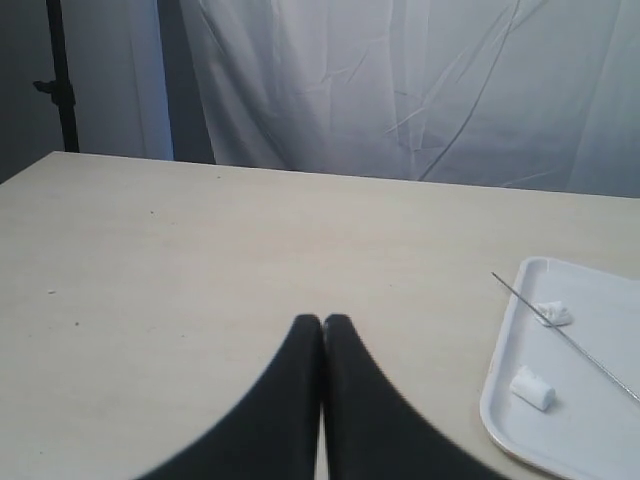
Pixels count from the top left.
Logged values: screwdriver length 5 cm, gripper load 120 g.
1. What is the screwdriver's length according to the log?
5 cm
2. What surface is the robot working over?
A light wooden tabletop
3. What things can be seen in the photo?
A wooden table, a pale tray holding two small white lumps and a thin grey rod, a grey sheet behind, a dark pole, and the dark gripper.
4. how far is it the tray at pixel (590, 421) to the spot at pixel (508, 395)
Use a full sentence.
The Euclidean distance from the tray at pixel (590, 421) to the spot at pixel (508, 395) measures 54 mm.
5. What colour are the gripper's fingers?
Black
6. What is the depth value of the tray at pixel (590, 421)? Use a full sentence.
From the look of it, the tray at pixel (590, 421) is 341 mm from the camera.
7. Depth ordering question: the spot at pixel (584, 284) in front of the spot at pixel (631, 353) relative to the camera? (Y/N)
N
